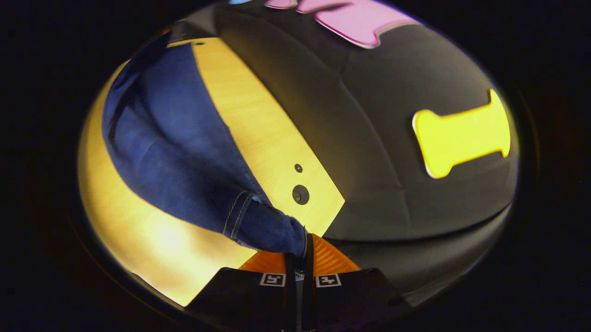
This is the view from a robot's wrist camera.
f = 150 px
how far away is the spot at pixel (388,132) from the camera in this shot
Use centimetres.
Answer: 26.1 cm
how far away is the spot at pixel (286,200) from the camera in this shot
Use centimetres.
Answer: 35.9 cm
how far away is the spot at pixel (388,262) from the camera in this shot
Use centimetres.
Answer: 35.3 cm
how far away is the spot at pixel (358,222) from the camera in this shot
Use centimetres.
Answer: 50.3 cm
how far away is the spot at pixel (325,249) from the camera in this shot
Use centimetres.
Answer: 9.8 cm
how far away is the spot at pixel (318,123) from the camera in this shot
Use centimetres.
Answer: 39.7 cm
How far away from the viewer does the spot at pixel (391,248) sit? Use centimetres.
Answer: 39.3 cm
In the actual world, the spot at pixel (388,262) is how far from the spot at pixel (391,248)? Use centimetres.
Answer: 6.4 cm
